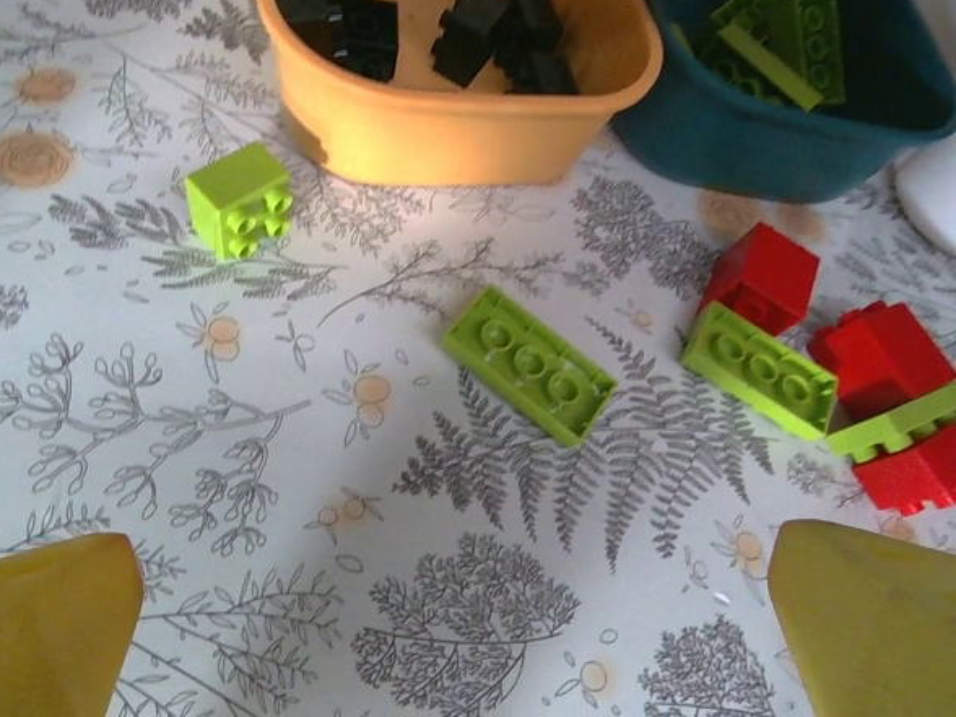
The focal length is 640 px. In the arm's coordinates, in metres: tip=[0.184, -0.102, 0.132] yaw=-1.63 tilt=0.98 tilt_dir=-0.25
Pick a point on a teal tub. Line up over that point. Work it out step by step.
Teal tub: at (826, 156)
Where the gripper would land: (348, 620)
Gap right in the picture ~ 0.201 m
Gap up in the picture ~ 0.191 m
Picture right, in the arm's axes = (cos(yaw), sin(yaw)) = (cos(-1.63), sin(-1.63)) = (-0.059, -0.998)
Picture up, in the arm's axes = (-sin(yaw), cos(yaw)) = (0.998, -0.059)
Move = gap right * picture right + gap up * picture up = 0.201 * (-0.059, -0.998) + 0.191 * (0.998, -0.059) = (0.179, -0.212) m
Target = tip + move = (0.184, -0.102) + (0.179, -0.212) = (0.363, -0.314) m
Length of the move = sqrt(0.179**2 + (-0.212)**2) = 0.277 m
Lined up before the move (within 0.02 m)? 0.277 >= 0.02, so no
